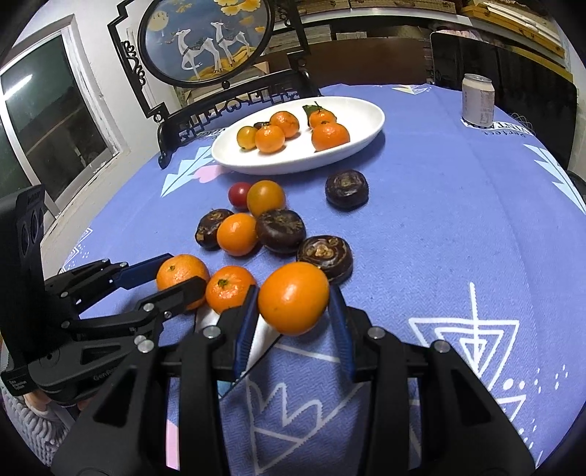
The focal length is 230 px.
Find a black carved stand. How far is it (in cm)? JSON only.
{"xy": [186, 124], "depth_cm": 44.9}
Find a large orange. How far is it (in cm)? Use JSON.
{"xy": [293, 296], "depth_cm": 10.2}
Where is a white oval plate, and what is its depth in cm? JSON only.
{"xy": [363, 118], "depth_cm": 30.2}
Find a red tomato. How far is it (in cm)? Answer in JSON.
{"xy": [238, 190], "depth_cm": 22.3}
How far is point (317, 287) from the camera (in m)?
0.106
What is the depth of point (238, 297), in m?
0.139
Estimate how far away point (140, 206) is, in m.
0.330
